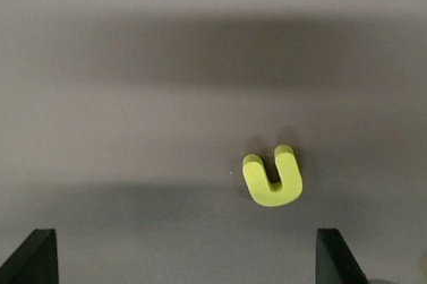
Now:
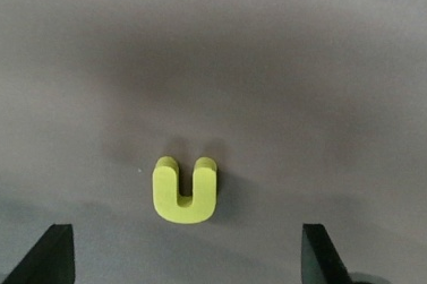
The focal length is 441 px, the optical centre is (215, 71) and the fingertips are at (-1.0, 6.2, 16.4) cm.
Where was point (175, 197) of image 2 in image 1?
[266, 185]
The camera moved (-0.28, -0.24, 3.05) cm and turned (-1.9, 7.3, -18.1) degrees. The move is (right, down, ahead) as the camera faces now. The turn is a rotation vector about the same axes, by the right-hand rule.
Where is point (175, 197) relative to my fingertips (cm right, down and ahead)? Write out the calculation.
Match in image 1: (266, 185)
Lens distortion: small
With the camera's turn undone = (266, 185) rotated by (1.9, -7.3, 18.1) degrees = (175, 171)
Shift in y = 171 - 197 = -26 px
Pixels from centre = 171 - 71 = 100 px
Depth = (focal length * move down - pixels from centre * move ahead) / shift = (441 * (-0.24) - 100 * 3.05) / (-26) = (-105.84 - 305) / (-26) = -410.84 / (-26) = 15.8 cm
Right of the camera = (x - centre x) * depth / focal length = (175 - 215) * 15.8 / 441 = -1.4 cm
Down from the camera = (y - centre y) * depth / focal length = (197 - 71) * 15.8 / 441 = 4.5 cm
From the fingertips = (right, down, depth) - fingertips = (-1.4, 4.5, 15.8) - (-1.0, 6.2, 16.4) = (-0.4, -1.7, -0.6) cm
Would closing now pinch that exact spot? maybe
